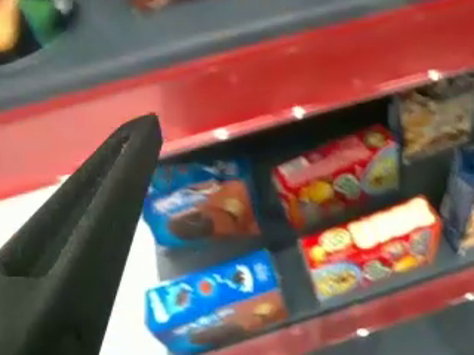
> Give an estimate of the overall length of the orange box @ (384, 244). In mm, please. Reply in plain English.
At full length, the orange box @ (384, 244) measures close to 154 mm.
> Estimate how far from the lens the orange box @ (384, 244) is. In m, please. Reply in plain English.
The orange box @ (384, 244) is at a depth of 0.525 m.
